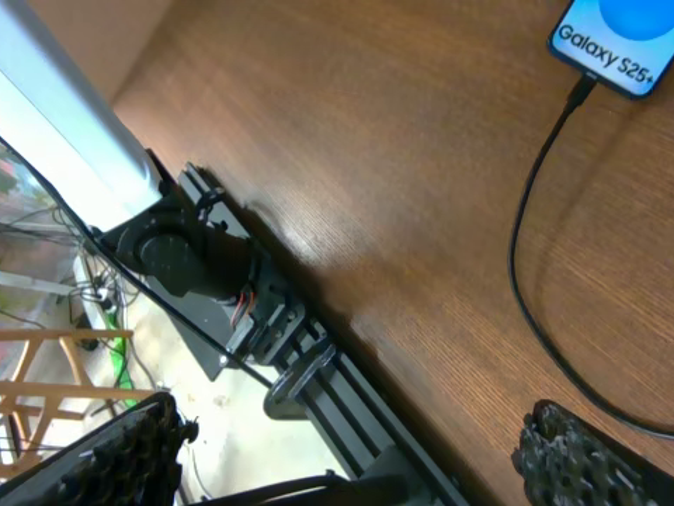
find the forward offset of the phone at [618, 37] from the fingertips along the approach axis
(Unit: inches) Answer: 10 in
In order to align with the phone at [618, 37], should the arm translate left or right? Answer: right
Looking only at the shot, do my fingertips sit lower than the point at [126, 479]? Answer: no
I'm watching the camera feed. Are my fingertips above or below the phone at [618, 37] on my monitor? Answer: below
